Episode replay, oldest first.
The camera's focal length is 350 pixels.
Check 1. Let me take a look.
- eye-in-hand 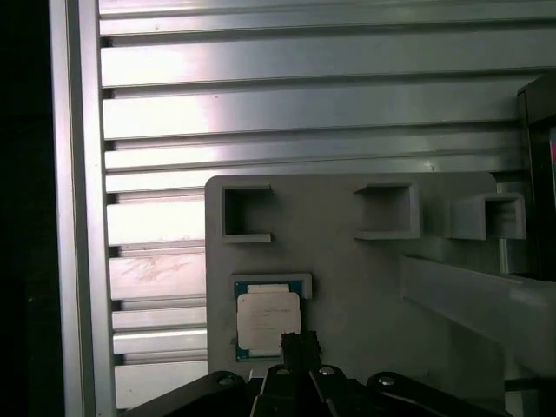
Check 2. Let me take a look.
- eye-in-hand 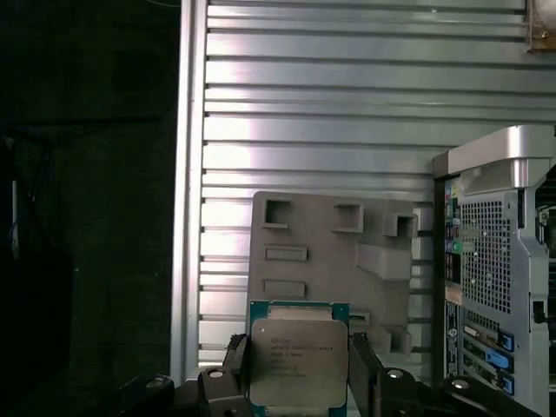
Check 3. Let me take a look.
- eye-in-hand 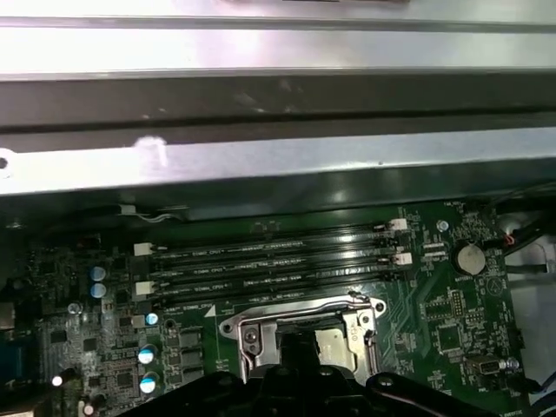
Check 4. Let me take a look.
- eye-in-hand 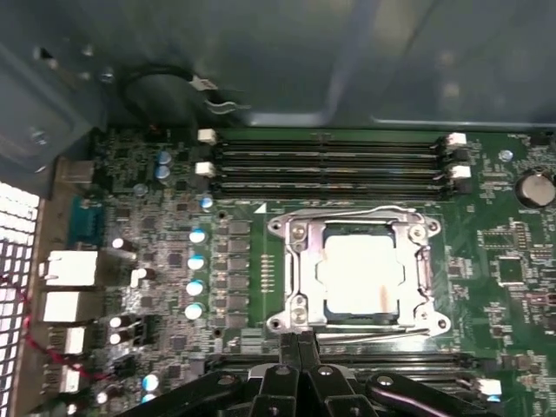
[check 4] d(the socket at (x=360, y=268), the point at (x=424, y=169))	7.6 centimetres
